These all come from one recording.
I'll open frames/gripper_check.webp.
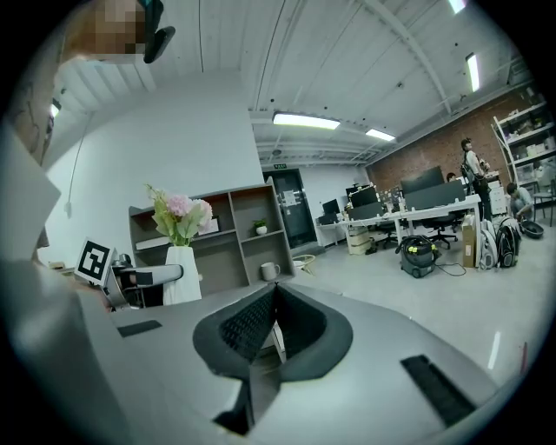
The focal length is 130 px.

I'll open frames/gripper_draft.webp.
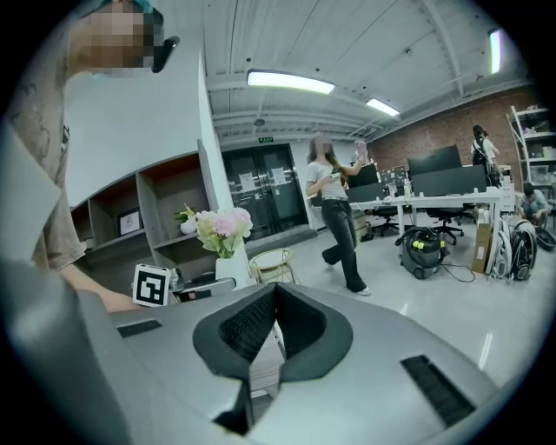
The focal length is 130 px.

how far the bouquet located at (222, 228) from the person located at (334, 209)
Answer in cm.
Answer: 108 centimetres.
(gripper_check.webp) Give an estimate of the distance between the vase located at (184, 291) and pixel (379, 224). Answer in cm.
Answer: 332 centimetres.
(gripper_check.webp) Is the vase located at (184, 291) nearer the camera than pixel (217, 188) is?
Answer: Yes.
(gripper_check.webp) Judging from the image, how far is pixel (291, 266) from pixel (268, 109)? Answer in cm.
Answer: 228 centimetres.
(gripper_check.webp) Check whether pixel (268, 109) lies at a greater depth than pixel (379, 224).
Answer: No.
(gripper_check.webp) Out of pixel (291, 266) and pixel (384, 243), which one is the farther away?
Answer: Pixel (384, 243).
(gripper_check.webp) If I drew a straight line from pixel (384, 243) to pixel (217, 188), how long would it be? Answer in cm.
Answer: 317 centimetres.
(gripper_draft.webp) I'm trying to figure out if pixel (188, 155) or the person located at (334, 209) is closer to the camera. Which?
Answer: Pixel (188, 155).
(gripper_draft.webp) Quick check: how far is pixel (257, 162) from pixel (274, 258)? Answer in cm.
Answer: 277 centimetres.
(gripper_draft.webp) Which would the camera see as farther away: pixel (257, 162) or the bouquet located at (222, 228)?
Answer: Pixel (257, 162).
